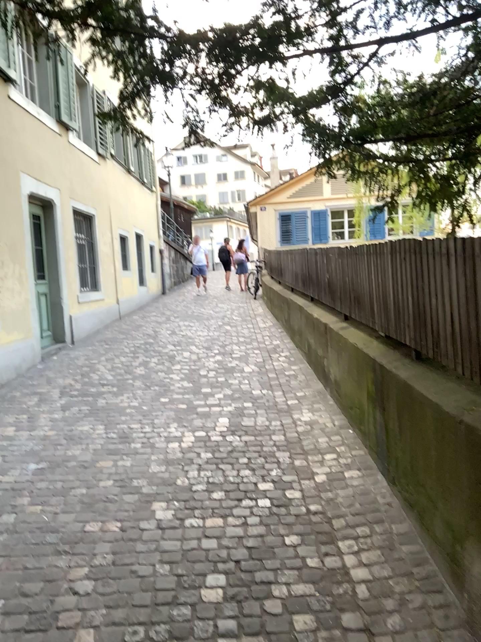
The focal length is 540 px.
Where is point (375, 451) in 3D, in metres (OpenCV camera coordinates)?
(0.85, 0.84, 3.40)

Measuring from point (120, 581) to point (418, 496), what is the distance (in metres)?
1.42

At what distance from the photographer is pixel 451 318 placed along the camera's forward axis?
2303 millimetres

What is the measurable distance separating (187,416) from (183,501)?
5.00 ft

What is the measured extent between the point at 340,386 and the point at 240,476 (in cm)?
139

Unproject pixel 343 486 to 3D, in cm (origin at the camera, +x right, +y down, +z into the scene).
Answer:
(60, 99, 318)

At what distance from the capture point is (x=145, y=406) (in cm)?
492

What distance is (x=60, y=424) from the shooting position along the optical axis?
4461mm

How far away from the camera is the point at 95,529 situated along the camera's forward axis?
2.80m

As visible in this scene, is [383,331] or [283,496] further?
[383,331]

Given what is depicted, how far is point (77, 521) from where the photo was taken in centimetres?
288

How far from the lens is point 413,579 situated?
7.52ft

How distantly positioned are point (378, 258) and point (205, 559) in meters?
1.99

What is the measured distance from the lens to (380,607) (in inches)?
85.0

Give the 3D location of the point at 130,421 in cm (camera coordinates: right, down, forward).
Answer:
(-94, 86, 451)

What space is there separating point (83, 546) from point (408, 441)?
1688 mm

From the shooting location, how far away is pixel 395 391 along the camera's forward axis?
2.81 meters

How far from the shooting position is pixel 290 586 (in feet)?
7.58

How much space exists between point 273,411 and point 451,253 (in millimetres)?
2691
